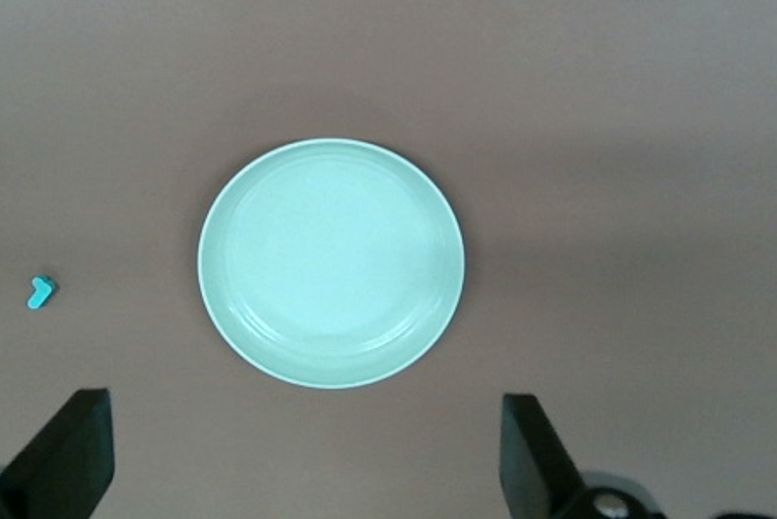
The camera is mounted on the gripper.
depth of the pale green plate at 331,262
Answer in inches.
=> 20.3 in.
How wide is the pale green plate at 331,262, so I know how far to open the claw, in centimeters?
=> 20.0 cm.
